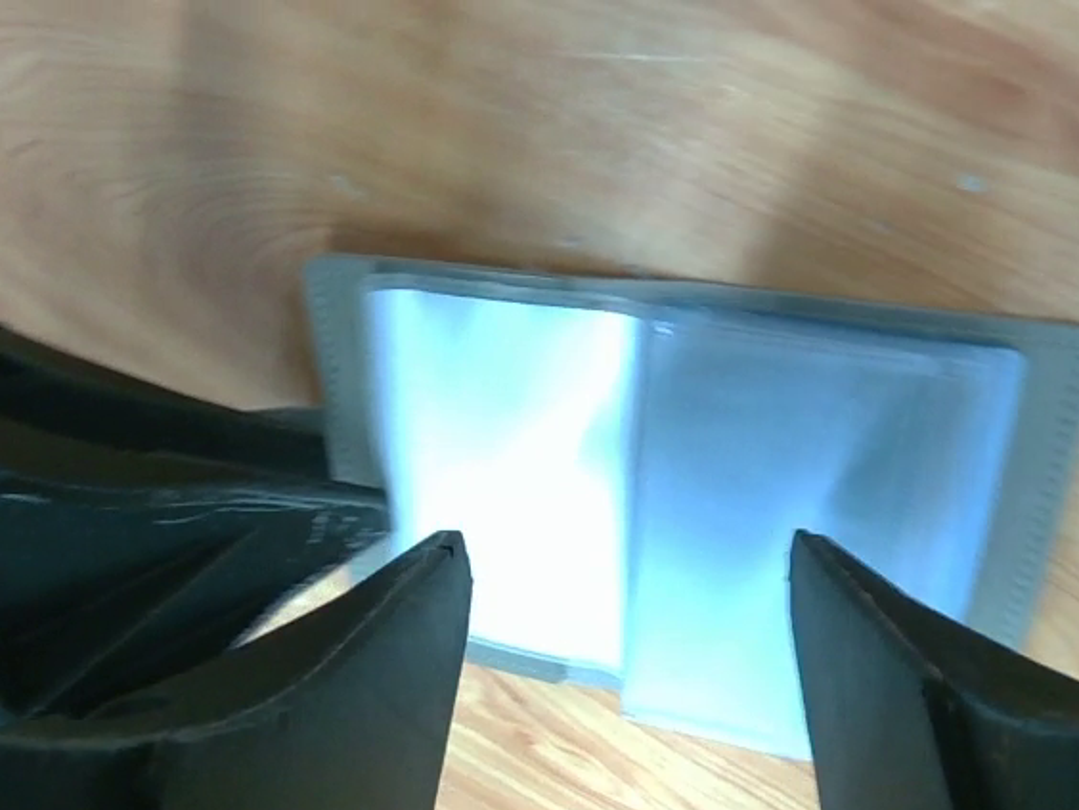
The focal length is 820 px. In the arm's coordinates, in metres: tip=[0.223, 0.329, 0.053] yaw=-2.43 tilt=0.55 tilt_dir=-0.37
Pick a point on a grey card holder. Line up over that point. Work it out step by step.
Grey card holder: pixel (626, 426)
Spot straight below the gripper: (633, 497)
Offset right in the picture ≈ -0.002 m
Offset up in the picture ≈ 0.015 m
Picture right, in the arm's axes = (cos(yaw), sin(yaw)) = (cos(-2.43), sin(-2.43)) = (-0.757, -0.653)
Picture up, in the arm's axes = (-sin(yaw), cos(yaw)) = (0.653, -0.757)
Move = offset right × picture right + offset up × picture up = -0.002 × (-0.757, -0.653) + 0.015 × (0.653, -0.757) = (0.011, -0.010) m
Goal = tip + move = (0.223, 0.329) + (0.011, -0.010) = (0.234, 0.319) m
Distance to move = √(0.011² + (-0.010)²) = 0.015 m
Lined up already (within 0.02 m)? 0.015 < 0.02, so yes
